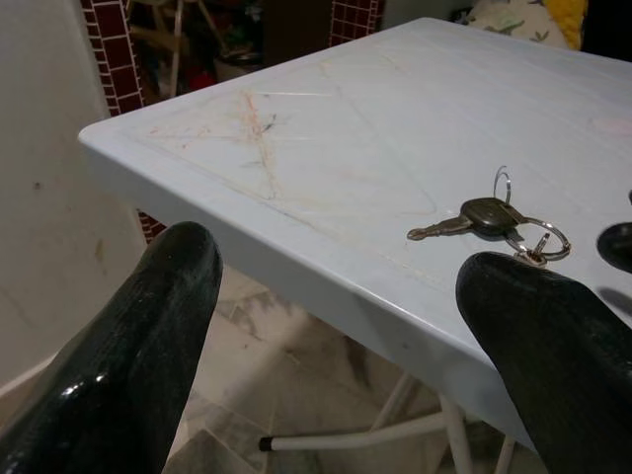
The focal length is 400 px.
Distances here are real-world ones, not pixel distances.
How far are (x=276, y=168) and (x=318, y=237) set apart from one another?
0.086 metres

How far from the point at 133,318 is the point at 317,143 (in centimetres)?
29.2

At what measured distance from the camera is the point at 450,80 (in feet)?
1.665

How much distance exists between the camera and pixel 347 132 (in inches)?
14.11

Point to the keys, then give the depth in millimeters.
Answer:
(491, 222), 248 millimeters

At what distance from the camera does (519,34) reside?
1087 millimetres

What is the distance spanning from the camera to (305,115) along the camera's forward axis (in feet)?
1.255

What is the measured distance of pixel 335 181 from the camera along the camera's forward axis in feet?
0.962

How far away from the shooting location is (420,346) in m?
0.200

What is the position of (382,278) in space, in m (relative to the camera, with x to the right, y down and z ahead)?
(0.035, 0.023, 0.217)

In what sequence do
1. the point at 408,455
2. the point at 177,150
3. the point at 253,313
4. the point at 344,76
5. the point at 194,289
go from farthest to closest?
the point at 253,313, the point at 408,455, the point at 344,76, the point at 177,150, the point at 194,289

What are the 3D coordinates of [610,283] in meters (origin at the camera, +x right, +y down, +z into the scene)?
(0.167, 0.027, 0.224)

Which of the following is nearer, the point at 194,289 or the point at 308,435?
the point at 194,289

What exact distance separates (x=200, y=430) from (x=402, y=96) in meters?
0.751

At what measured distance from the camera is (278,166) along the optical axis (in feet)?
0.998

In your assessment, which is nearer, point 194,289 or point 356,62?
point 194,289

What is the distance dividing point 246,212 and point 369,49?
17.63 inches

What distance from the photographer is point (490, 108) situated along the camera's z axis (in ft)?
1.447
